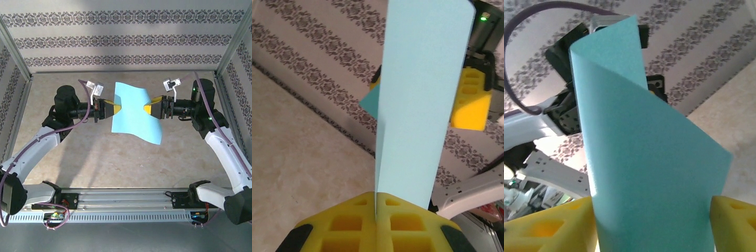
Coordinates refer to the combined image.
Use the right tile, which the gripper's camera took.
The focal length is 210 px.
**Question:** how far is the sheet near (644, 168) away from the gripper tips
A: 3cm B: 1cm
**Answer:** A

